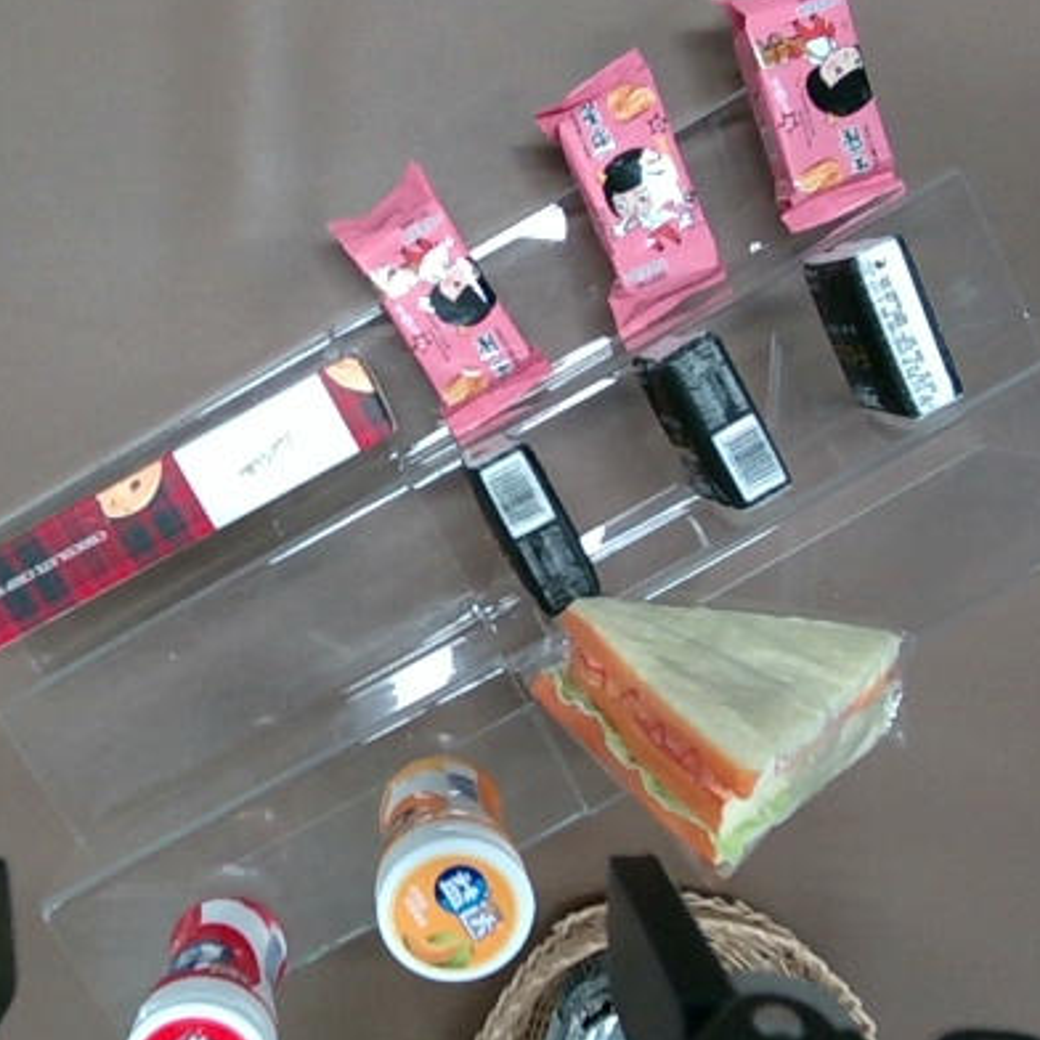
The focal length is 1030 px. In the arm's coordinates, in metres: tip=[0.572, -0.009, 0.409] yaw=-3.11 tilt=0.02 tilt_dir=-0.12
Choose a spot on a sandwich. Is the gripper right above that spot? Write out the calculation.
Sandwich: at (717, 712)
Where the gripper would land: (380, 518)
Offset right in the image ≈ 0.118 m
Offset up in the image ≈ -0.039 m
Image right, in the arm's axes = (cos(yaw), sin(yaw)) = (cos(-3.11), sin(-3.11)) = (-1.000, -0.032)
Image up, in the arm's axes = (-sin(yaw), cos(yaw)) = (0.032, -1.000)
Move = offset right × image right + offset up × image up = 0.118 × (-1.000, -0.032) + (-0.039) × (0.032, -1.000) = (-0.119, 0.035) m
New position = tip + move = (0.572, -0.009) + (-0.119, 0.035) = (0.453, 0.026) m
Length of the move = √((-0.119)² + 0.035²) = 0.124 m
Lined up (within 0.02 m)? 0.124 ≥ 0.02, so no
